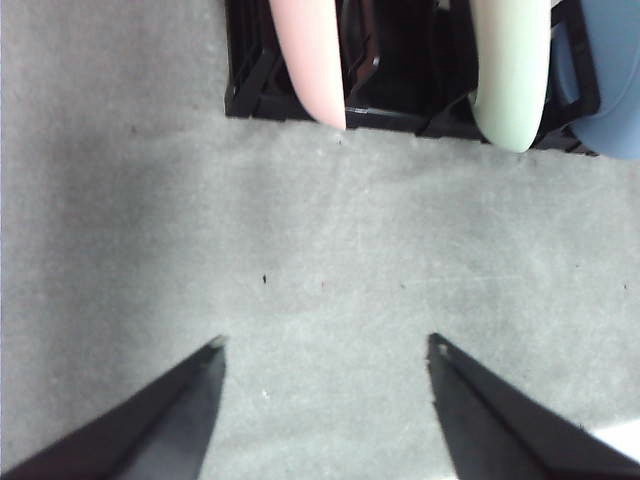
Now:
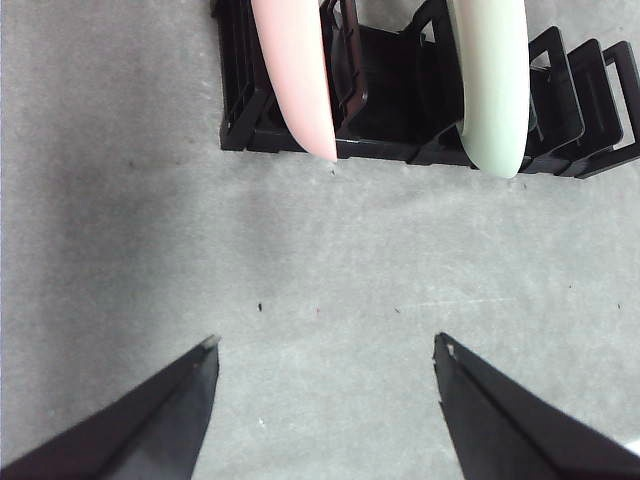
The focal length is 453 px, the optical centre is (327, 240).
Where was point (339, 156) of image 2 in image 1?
[347, 126]
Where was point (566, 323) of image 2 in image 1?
[572, 302]
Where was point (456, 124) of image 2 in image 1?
[468, 95]
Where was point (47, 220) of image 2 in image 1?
[47, 185]
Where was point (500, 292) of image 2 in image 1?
[507, 270]
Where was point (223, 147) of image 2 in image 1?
[228, 114]
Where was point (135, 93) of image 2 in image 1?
[137, 55]
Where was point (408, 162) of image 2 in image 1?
[417, 134]
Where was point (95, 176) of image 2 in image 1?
[96, 141]
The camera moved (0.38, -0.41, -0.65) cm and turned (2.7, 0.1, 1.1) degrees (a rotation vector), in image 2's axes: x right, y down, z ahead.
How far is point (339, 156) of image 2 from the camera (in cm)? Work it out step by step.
In image 1: (347, 126)
Lens distortion: small
Without the rotation = (347, 126) rotated by (-2.7, -0.1, -1.1) degrees = (344, 148)
Shift in y = 148 − 156 = -8 px, too small to triangulate
Depth ≈ 36.0 cm
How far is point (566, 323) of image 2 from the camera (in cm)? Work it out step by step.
In image 1: (572, 302)
Lens distortion: small
Without the rotation = (572, 302) rotated by (-2.7, -0.1, -1.1) degrees = (574, 319)
Shift in x = 574 − 566 = 8 px, too small to triangulate
Depth ≈ 43.1 cm
